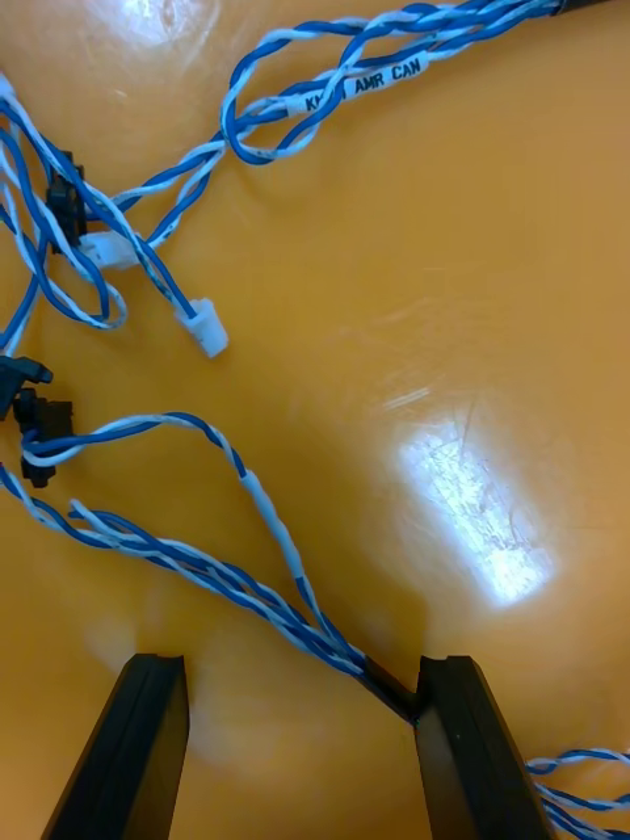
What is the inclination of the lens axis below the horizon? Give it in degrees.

74

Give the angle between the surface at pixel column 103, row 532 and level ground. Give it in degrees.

3

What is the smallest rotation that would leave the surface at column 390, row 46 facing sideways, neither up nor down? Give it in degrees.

79

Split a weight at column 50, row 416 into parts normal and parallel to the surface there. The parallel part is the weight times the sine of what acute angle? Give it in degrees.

36

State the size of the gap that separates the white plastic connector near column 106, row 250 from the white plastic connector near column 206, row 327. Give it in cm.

1

